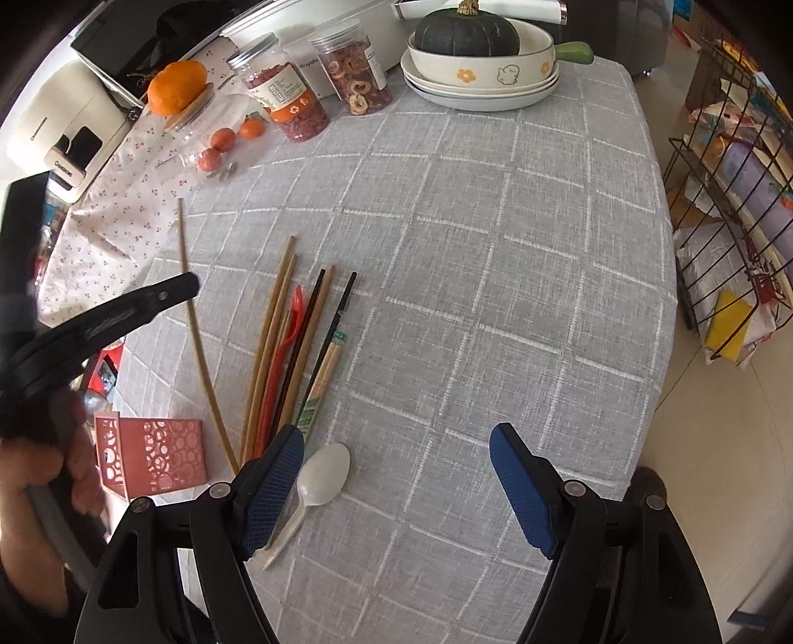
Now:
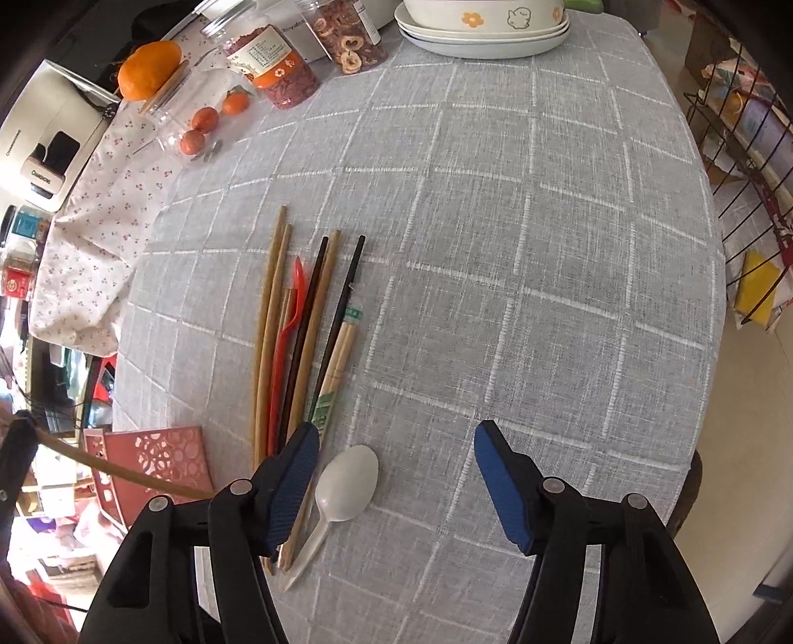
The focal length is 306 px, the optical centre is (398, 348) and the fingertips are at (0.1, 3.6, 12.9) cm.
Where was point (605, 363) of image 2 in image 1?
[545, 390]
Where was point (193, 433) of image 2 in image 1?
[194, 425]
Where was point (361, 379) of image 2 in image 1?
[342, 390]
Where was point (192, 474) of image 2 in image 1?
[190, 461]
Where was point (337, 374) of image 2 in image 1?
[323, 384]
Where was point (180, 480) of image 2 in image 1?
[178, 466]
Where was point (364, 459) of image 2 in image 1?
[339, 455]
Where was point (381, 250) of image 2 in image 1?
[366, 285]
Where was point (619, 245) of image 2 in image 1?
[568, 290]
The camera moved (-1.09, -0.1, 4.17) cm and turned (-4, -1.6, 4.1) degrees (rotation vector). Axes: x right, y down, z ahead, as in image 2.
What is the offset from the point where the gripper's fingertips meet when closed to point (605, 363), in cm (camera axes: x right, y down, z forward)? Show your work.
In image 1: (545, 390)
Lens distortion: too large to triangulate
Estimated depth ≈ 13.7 cm
Right of the camera ≈ 11.2 cm
Down from the camera ≈ 0.8 cm
Offset = (right, down, depth) - fingertips = (11.2, 0.8, 13.7) - (0.1, 3.6, 12.9) = (11.1, -2.8, 0.8) cm
Between the fingers? no
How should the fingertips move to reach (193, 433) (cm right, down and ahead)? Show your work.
In image 1: (194, 425)
Lens distortion: noticeable, but triangulation still works here
Corrected for the turn = (194, 425) rotated by (4, 1.6, -4.1) degrees = (214, 415)
Parallax in x = 214 - 193 = 21 px
Pixels from centre = 214 - 398 = -184 px
Depth = (focal length · move right - pixels from centre · move ahead) / parallax = (306 · (-1.09) - (-184) · 4.17) / 21 = (-333.54 - (-767.28)) / 21 = 433.74 / 21 = 20.7 cm
Right of the camera ≈ -17.2 cm
Down from the camera ≈ 7.0 cm
Offset = (right, down, depth) - fingertips = (-17.2, 7.0, 20.7) - (0.1, 3.6, 12.9) = (-17.3, 3.4, 7.8) cm
Between the fingers? no
